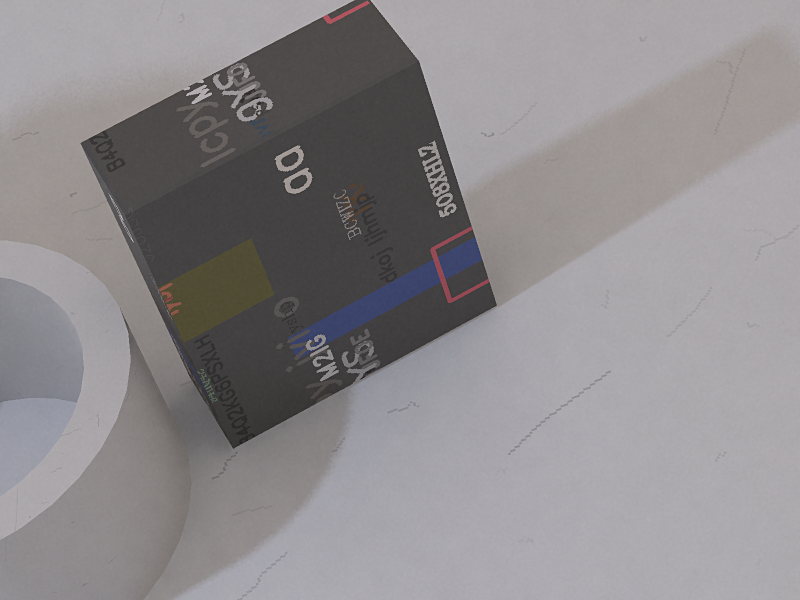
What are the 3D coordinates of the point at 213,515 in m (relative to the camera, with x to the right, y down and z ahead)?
(-0.045, 0.052, 0.627)

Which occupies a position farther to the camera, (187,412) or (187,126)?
(187,412)

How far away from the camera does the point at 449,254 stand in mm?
629

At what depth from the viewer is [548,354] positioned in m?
0.635

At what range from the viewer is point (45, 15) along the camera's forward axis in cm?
76.3

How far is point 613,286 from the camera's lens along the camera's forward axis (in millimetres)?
645

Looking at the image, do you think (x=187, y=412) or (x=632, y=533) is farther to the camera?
(x=187, y=412)

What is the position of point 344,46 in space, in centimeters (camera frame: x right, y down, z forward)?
(-1.3, -5.7, 59.4)

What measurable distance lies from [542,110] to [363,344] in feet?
0.307

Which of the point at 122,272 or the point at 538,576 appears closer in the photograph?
the point at 538,576

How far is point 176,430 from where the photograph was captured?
0.636m

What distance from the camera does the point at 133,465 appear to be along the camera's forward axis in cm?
59.9

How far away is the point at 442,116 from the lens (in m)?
0.697

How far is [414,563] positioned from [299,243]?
0.078 meters

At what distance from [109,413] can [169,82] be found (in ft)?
0.541

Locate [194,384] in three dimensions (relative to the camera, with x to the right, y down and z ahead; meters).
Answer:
(-0.051, 0.021, 0.654)

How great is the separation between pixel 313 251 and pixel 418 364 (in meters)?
0.050

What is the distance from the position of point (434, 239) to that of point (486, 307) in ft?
0.103

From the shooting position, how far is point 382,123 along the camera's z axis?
23.34 inches

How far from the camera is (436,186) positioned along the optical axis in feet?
2.011

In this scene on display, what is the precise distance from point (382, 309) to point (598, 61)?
0.109m
